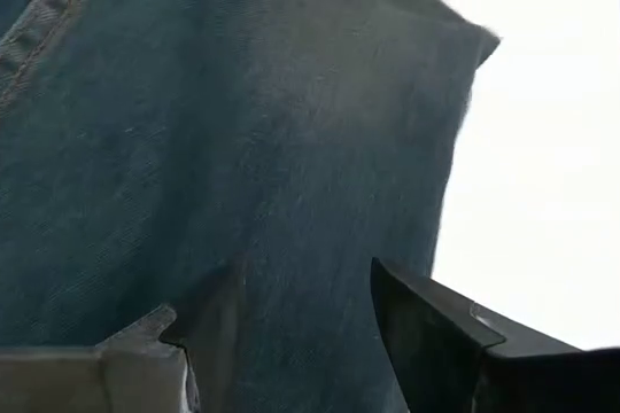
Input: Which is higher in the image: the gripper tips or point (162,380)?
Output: The gripper tips
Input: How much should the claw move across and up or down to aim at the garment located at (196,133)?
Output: 4.0 cm left, then 3.4 cm up
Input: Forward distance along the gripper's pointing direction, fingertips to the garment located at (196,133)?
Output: Roughly 5.2 cm
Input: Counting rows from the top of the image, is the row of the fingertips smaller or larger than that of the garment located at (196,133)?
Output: Larger
